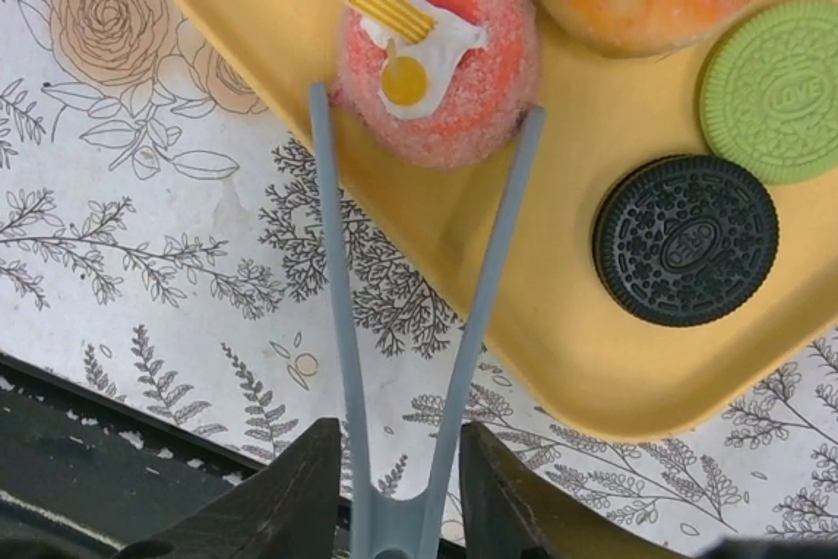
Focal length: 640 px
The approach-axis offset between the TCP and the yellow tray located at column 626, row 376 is 3.5 cm.
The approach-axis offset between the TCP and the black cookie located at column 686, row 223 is 5.1 cm.
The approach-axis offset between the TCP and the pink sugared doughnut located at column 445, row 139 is 5.8 cm.
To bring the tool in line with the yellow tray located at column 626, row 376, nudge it right.
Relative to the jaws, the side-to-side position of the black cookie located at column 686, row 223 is 7.5 cm to the right.
